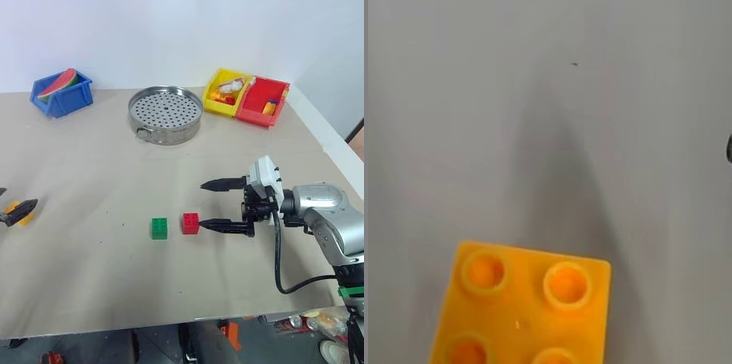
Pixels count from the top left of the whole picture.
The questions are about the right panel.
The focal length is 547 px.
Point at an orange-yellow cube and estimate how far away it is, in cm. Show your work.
Pixel: (521, 354)
Opposite edges: (437, 325), (602, 355)
Span in the image = sqrt((602 - 437)**2 + (355 - 325)**2) = 168 px
Actual span ~ 3.4 cm
Depth = focal length * actual span / span in the image = 547 * 3.4 / 168 = 11.1 cm
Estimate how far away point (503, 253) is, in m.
0.12
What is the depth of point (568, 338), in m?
0.11
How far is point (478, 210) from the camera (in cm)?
16.2
